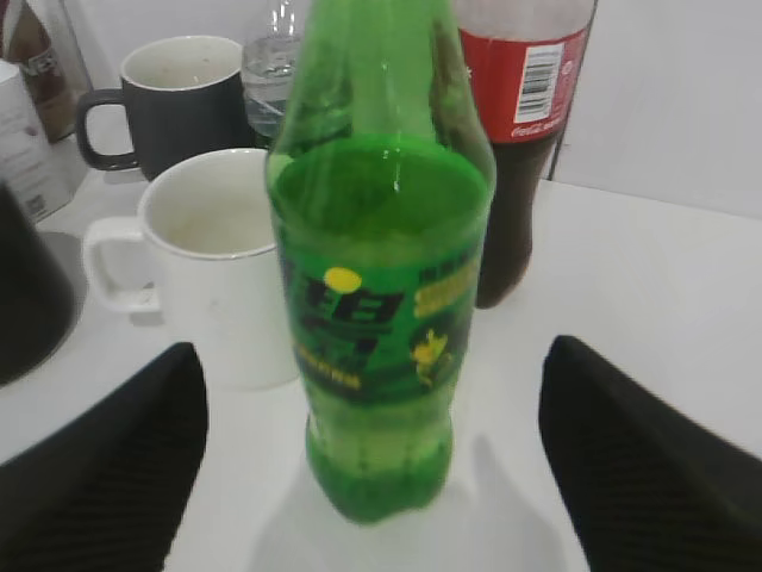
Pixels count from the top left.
<question>How far should I advance the hand so its fingertips are level with the cola bottle located at (522, 44)?</question>
<answer>6.0 inches</answer>
<question>How much farther forward along the tool axis is the sprite located at (382, 163) than the fingertips?</question>
<answer>1.3 inches</answer>
<question>How far is it, along the gripper's heading, from the fingertips to the cup located at (181, 94)?</question>
<answer>10.7 inches</answer>
<question>Advance the TCP 10 inches along its approach direction: would it remain short of the white mug located at (203, 221)? (yes/no)</question>
<answer>no</answer>
<question>Which way in the onboard image, up or down, gets the tool pointing at the sprite located at (382, 163)?</question>
<answer>up</answer>
<question>Where's the cola bottle located at (522, 44) relative to the claw, left or right?</question>
<answer>right</answer>
<question>Check whether the end effector's approach axis comes within 2 inches of the white mug located at (203, 221). (yes/no)</question>
<answer>no</answer>
<question>What planar nudge makes the fingers point straight at the cup located at (181, 94)?</question>
<answer>4.5 inches left; 0.8 inches up</answer>
